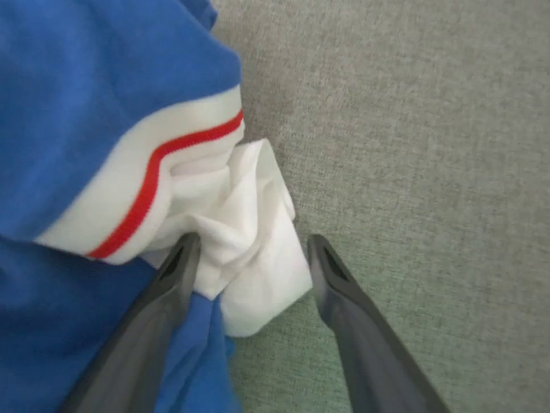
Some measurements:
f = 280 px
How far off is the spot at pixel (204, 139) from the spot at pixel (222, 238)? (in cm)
3.5 cm

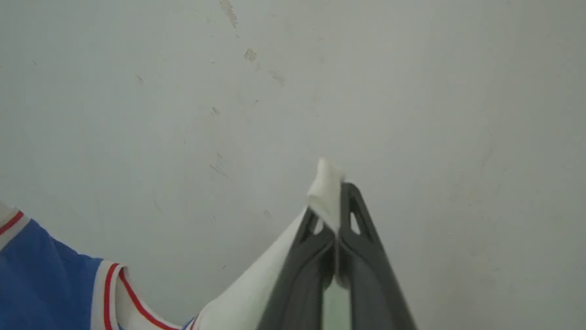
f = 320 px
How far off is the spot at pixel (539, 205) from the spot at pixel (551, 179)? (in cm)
3.9 cm

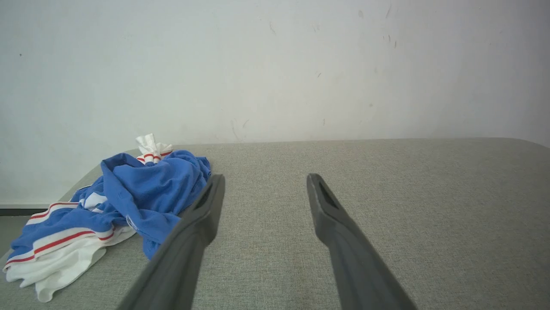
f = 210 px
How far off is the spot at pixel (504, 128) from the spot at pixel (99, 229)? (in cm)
101.9 cm

